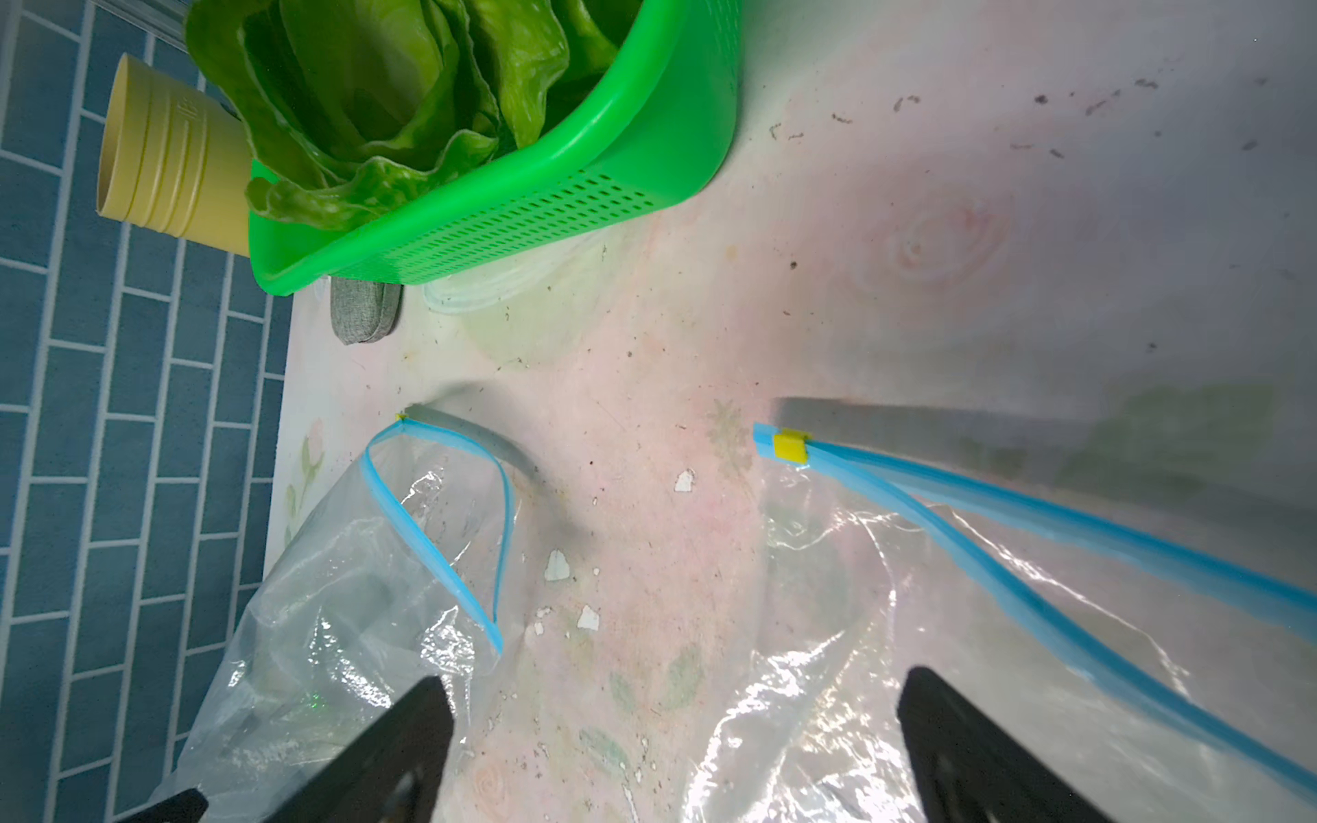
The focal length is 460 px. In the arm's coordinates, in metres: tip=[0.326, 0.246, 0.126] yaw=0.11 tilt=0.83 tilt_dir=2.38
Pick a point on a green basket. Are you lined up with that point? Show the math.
Green basket: at (633, 152)
Going straight down, the gripper lands at: (827, 596)
Gap right in the image ≈ -0.048 m
Gap up in the image ≈ 0.159 m
Image right, in the arm's axes = (cos(yaw), sin(yaw)) = (cos(0.11), sin(0.11)) = (0.994, 0.110)
Image up, in the arm's axes = (-sin(yaw), cos(yaw)) = (-0.110, 0.994)
Move = gap right × image right + gap up × image up = -0.048 × (0.994, 0.110) + 0.159 × (-0.110, 0.994) = (-0.065, 0.153) m
Target = tip + move = (0.326, 0.246) + (-0.065, 0.153) = (0.261, 0.399) m
Distance to move = √((-0.065)² + 0.153²) = 0.166 m
Lined up (within 0.02 m)? 0.166 ≥ 0.02, so no
